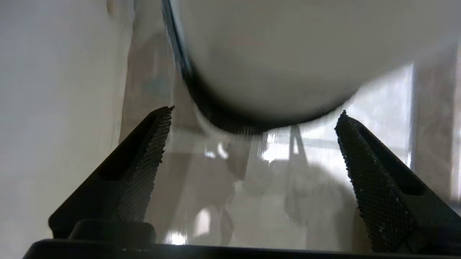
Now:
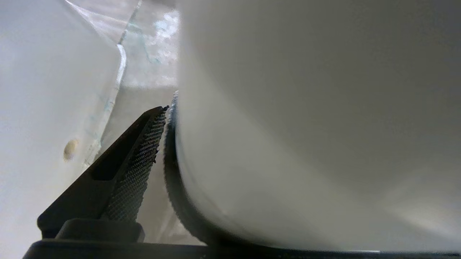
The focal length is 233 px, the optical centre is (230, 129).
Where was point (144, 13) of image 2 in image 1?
out of view
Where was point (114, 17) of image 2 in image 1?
out of view
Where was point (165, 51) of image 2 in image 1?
out of view
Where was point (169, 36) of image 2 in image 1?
out of view
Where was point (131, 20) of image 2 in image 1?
out of view
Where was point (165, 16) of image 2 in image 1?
out of view
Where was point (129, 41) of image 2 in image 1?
out of view
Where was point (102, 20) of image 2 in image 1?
out of view
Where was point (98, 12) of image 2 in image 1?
out of view
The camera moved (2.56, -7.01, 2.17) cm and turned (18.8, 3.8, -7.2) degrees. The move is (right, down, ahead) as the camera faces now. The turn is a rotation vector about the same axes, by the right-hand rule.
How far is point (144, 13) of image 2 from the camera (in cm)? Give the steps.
Same point in image 1: out of view, so can't triangulate
Depth ≈ 31.1 cm
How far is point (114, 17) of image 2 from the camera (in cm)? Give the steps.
Same point in image 1: out of view, so can't triangulate
Depth ≈ 30.0 cm
